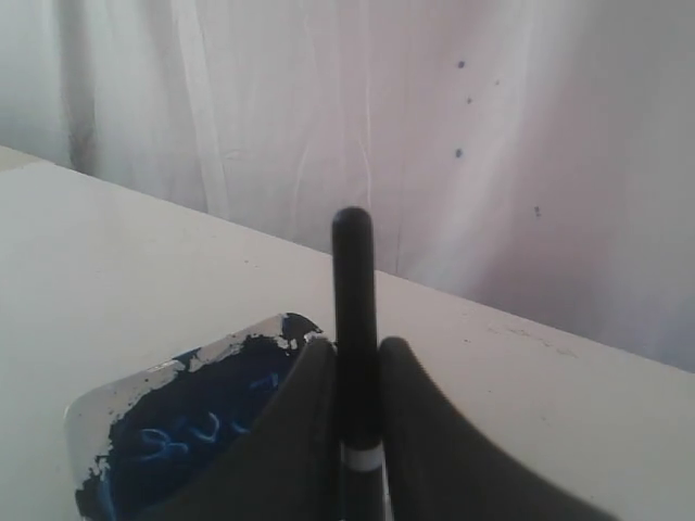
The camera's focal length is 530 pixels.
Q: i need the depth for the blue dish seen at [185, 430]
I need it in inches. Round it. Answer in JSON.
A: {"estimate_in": 17}
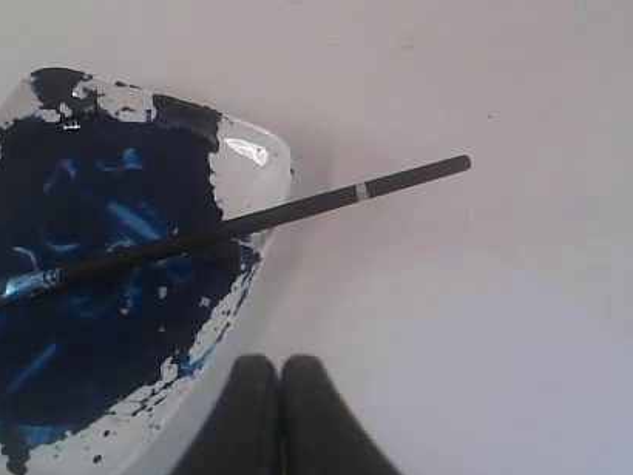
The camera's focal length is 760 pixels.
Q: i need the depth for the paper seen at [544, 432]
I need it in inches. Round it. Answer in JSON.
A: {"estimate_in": 14}
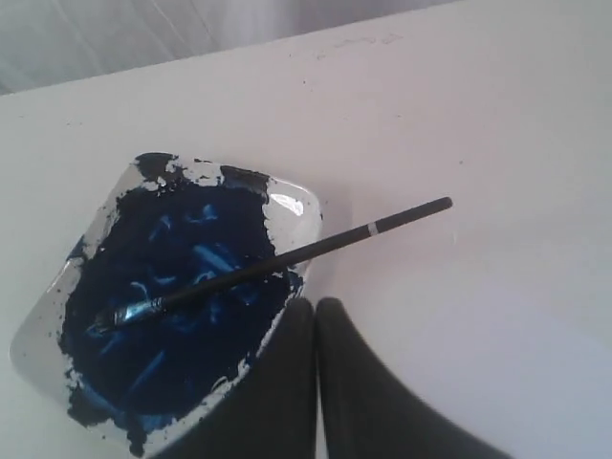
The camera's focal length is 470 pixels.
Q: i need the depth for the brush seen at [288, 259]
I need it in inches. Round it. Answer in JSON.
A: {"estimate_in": 14}
